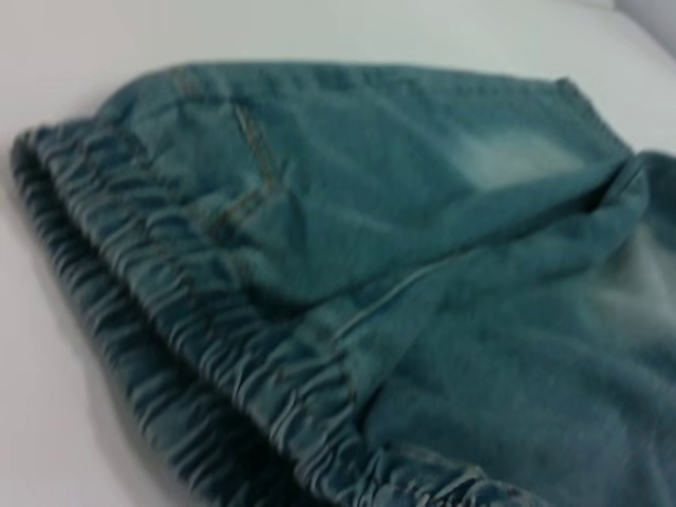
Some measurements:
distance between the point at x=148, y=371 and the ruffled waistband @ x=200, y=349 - 1.8 cm
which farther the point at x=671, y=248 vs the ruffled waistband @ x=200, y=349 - The point at x=671, y=248
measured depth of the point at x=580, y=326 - 34.7 cm
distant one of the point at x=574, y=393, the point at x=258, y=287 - The point at x=574, y=393
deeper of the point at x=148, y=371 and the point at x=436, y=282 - The point at x=436, y=282
